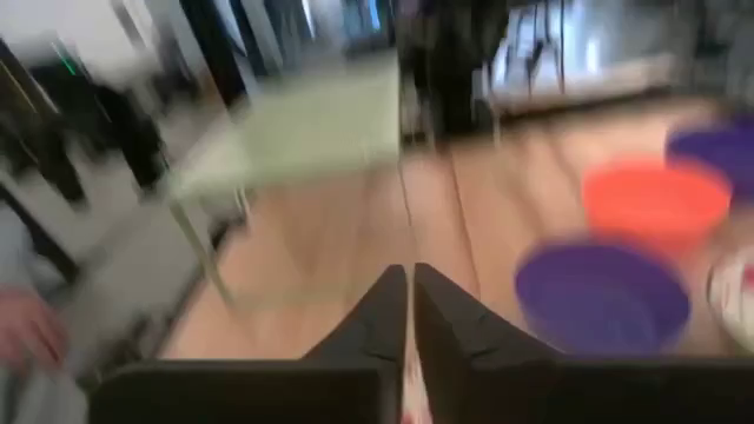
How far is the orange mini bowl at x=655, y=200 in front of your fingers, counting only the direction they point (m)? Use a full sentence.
In the pointing direction, the distance still to close between the jaws and the orange mini bowl at x=655, y=200 is 0.278 m.

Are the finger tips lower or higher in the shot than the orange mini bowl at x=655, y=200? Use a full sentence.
In the shot, the finger tips appear lower than the orange mini bowl at x=655, y=200.

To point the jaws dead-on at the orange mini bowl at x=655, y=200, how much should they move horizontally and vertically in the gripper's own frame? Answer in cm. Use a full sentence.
The in-plane displacement from the gripper axis to the orange mini bowl at x=655, y=200 amounts to 28.1 cm right and 6.7 cm down.

